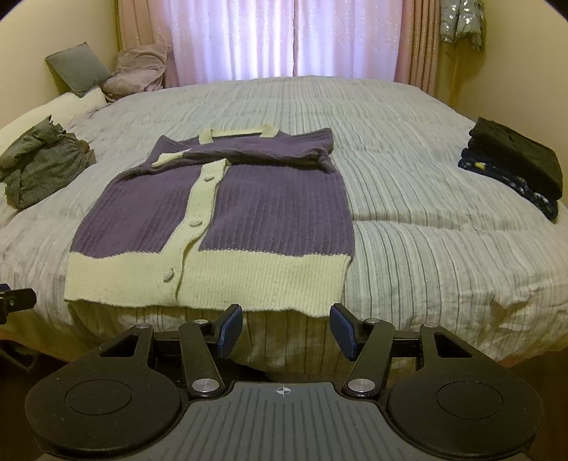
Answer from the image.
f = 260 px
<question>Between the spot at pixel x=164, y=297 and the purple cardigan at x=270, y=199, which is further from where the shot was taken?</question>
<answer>the purple cardigan at x=270, y=199</answer>
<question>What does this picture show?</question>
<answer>A garment is spread out on a large bed with pale bedding, with pillows and folded fabric around it, curtains behind, and black gripper parts in the foreground.</answer>
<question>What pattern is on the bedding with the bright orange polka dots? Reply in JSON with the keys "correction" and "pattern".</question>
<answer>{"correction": "The bedding has no orange polka dots; it is pale.", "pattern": "thin stripes"}</answer>
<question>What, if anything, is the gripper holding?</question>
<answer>The gripper does not appear to be holding anything.</answer>
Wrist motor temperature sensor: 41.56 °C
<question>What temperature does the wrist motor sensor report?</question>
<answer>The wrist motor sensor reports 41.56 °C.</answer>
